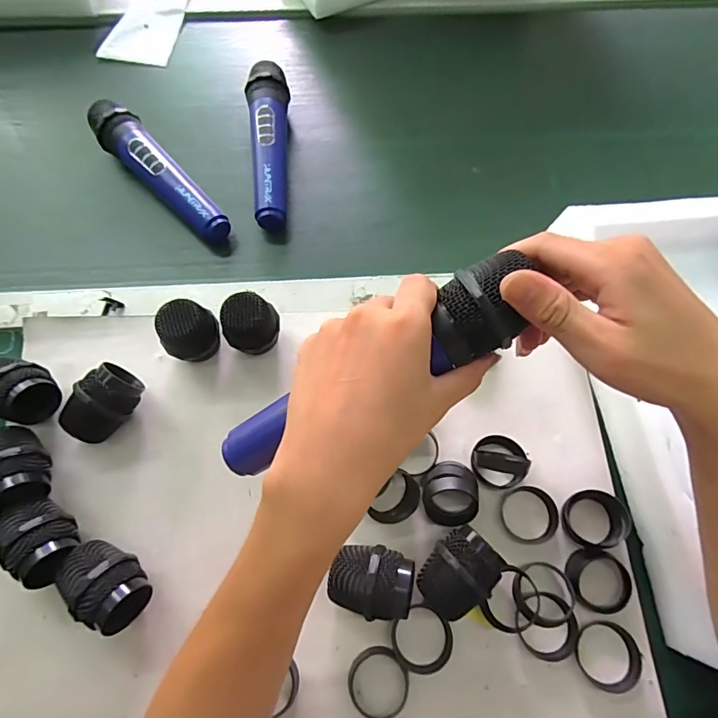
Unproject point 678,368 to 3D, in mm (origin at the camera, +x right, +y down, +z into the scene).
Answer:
(148, 5, 208)

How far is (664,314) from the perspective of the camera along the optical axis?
8.23 inches

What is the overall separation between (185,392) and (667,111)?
2.027 feet

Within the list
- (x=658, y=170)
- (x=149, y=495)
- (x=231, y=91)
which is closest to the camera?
(x=149, y=495)

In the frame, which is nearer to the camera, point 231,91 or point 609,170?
point 609,170

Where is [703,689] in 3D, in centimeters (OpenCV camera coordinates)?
(24.6, 23.6, 32.1)

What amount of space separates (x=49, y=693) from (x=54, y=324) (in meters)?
0.295

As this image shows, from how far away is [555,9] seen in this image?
600 millimetres

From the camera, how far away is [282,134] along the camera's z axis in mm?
488

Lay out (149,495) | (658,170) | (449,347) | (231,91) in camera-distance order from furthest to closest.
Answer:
(231,91) > (658,170) > (149,495) > (449,347)

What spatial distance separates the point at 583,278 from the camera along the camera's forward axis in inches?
8.84

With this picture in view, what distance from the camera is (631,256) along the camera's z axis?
21.1cm

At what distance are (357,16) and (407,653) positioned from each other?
74.2cm

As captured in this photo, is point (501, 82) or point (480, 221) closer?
point (480, 221)

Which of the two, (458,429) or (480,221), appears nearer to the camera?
(458,429)

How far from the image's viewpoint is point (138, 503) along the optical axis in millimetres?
361

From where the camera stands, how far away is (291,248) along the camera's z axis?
18.93 inches

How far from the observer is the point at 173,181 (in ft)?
1.490

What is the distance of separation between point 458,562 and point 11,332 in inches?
17.37

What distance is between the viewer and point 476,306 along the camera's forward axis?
22.9 cm

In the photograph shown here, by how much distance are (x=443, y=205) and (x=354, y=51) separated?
0.275 m

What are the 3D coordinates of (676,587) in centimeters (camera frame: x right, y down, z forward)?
(22.7, 16.3, 32.0)

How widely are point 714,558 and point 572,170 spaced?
0.397m
